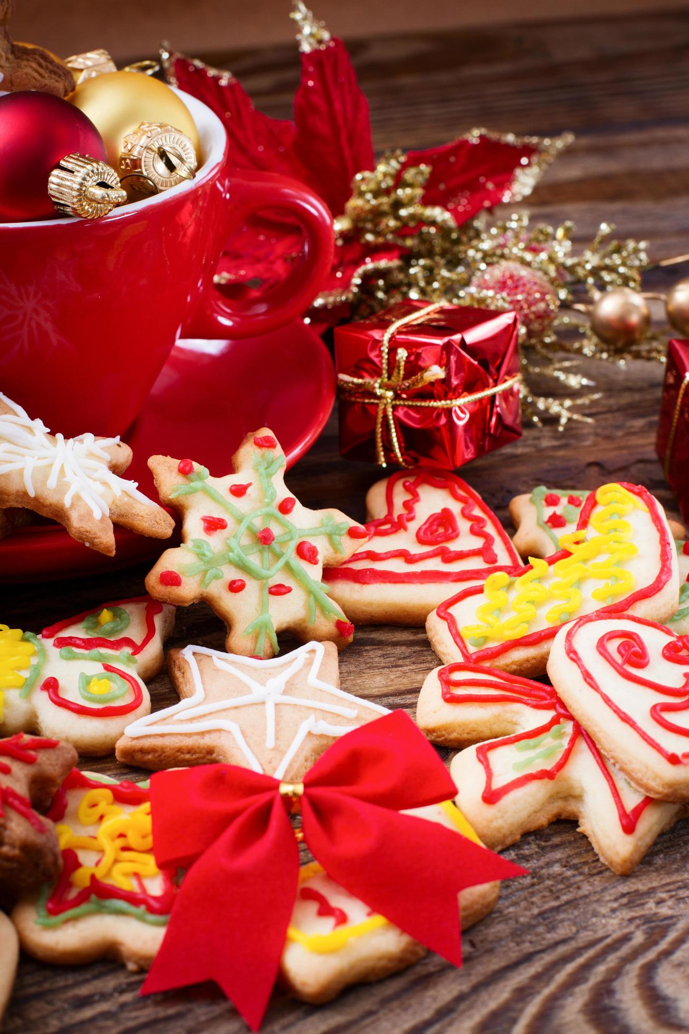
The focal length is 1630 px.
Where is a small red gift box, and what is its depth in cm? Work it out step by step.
Pixel: (428, 384)
Edges: (341, 398), (518, 369)
Size in the image = √((518 − 341)² + (398 − 369)²) = 179 px
Actual size ≈ 4.9 cm
Distance from the camera = focal length × actual size ÷ size in the image = 1630 × 4.9 ÷ 179 = 44.6 cm
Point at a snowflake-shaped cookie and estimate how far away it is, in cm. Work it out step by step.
Pixel: (251, 549)
Edges: (168, 456), (340, 646)
Size in the image = √((340 − 168)² + (646 − 456)²) = 256 px
Actual size ≈ 6.2 cm
Distance from the camera = focal length × actual size ÷ size in the image = 1630 × 6.2 ÷ 256 = 39.5 cm
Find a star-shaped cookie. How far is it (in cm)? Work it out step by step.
Pixel: (248, 712)
Edges: (126, 729), (384, 708)
Size in the image = √((384 − 126)² + (729 − 708)²) = 259 px
Actual size ≈ 5.9 cm
Distance from the camera = focal length × actual size ÷ size in the image = 1630 × 5.9 ÷ 259 = 37.1 cm
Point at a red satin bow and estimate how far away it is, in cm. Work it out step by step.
Pixel: (333, 832)
Edges: (176, 901), (455, 792)
Size in the image = √((455 − 176)² + (901 − 792)²) = 300 px
Actual size ≈ 6.1 cm
Distance from the camera = focal length × actual size ÷ size in the image = 1630 × 6.1 ÷ 300 = 33.1 cm
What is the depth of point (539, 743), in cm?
36.2
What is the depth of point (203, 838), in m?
0.34
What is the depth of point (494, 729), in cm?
37.1
